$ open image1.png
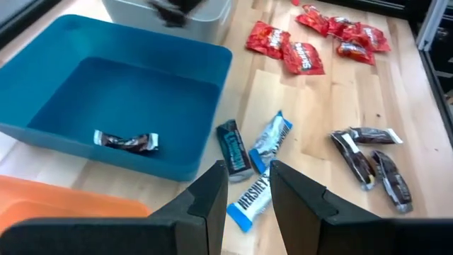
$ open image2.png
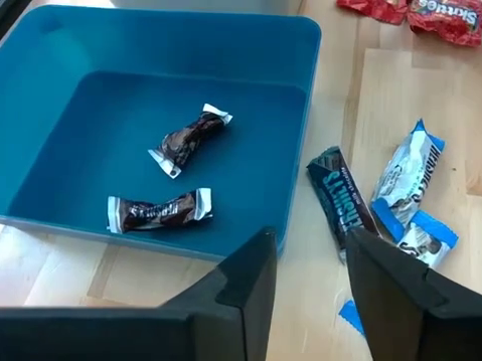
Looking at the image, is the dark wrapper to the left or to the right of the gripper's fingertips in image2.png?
left
